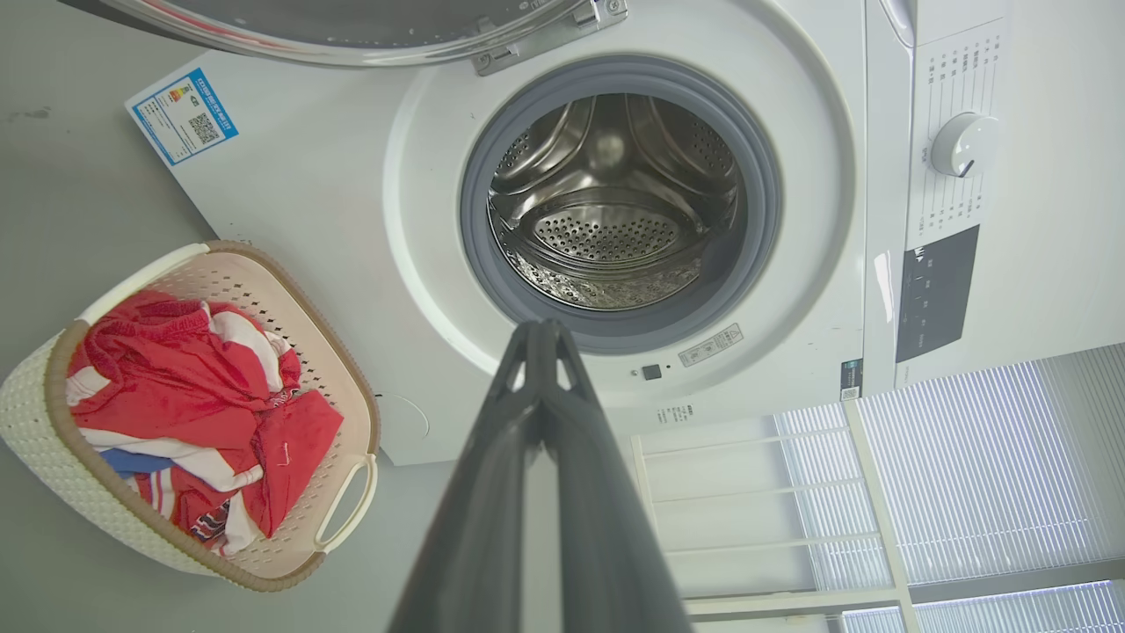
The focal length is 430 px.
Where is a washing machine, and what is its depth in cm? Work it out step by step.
Location: (424, 194)
Endpoints: (216, 232), (979, 232)
Apparent size = 979 - 216 = 763 px
True size ≈ 86.3 cm
Distance from the camera = focal length * true size / apparent size = 430 * 86.3 / 763 = 48.6 cm
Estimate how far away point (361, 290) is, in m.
0.532
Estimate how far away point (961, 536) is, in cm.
144.4
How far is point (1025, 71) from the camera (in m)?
0.352
